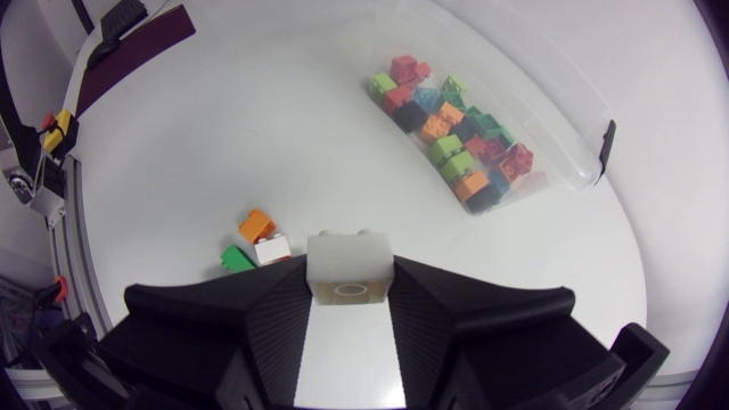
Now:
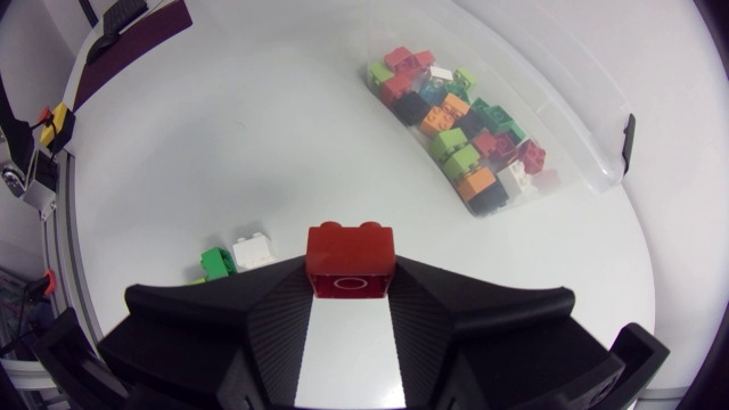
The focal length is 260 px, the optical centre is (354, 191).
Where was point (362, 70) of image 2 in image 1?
[365, 80]
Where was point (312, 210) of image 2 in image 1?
[320, 211]
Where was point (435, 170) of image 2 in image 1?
[434, 173]
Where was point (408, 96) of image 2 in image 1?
[408, 105]
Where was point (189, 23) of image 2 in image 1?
[192, 31]
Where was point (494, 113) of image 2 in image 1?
[485, 120]
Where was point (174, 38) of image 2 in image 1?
[178, 45]
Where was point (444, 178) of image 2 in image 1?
[442, 180]
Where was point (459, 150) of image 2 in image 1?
[456, 155]
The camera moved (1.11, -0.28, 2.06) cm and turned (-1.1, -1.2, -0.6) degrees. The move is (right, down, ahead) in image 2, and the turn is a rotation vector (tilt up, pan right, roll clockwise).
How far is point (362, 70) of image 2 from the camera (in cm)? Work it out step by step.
In image 1: (365, 80)
Lens distortion: too large to triangulate
Depth by eye: about 33.9 cm
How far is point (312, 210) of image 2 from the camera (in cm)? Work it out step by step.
In image 1: (320, 211)
Lens distortion: small
Without the rotation = (320, 211) rotated by (1.1, 1.2, 0.6) degrees = (325, 206)
Shift in x = 325 - 312 = 13 px
Pixels from centre = 325 - 354 = -29 px
Depth = (focal length * move right - pixels from centre * move ahead) / shift = (260 * 1.11 - (-29) * 2.06) / 13 = (288.6 - (-59.74)) / 13 = 348.34 / 13 = 26.8 cm
